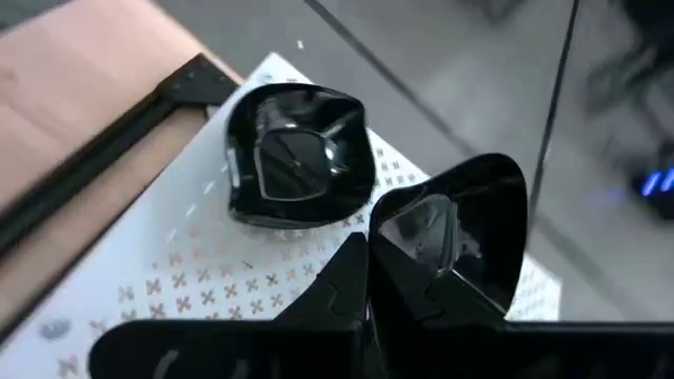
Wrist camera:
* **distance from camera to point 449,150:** 1.8 meters.
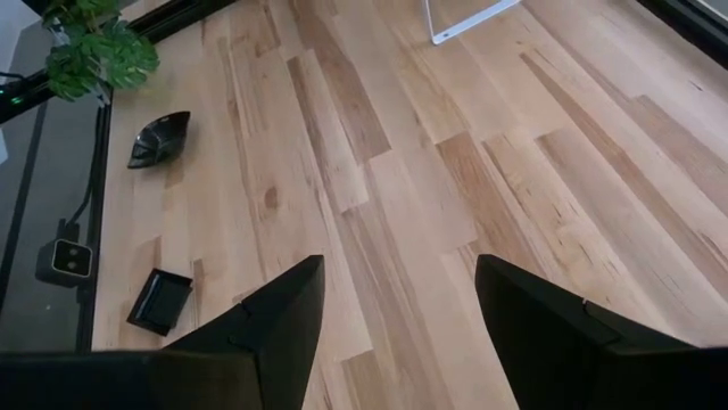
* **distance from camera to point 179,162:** 0.5 meters.
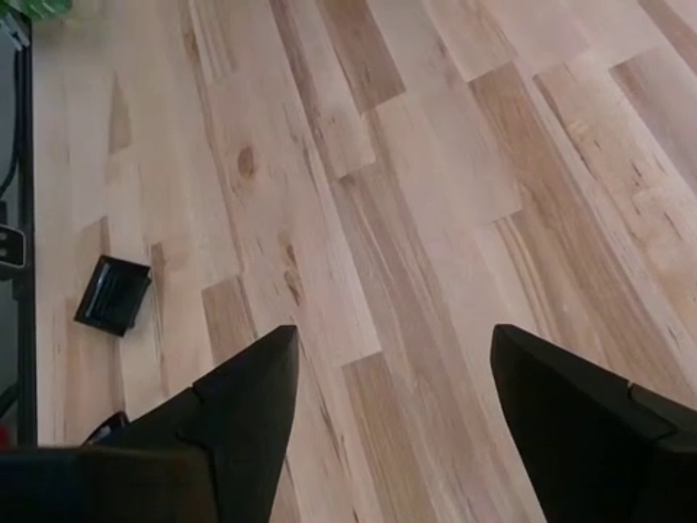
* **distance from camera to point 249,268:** 0.4 meters.
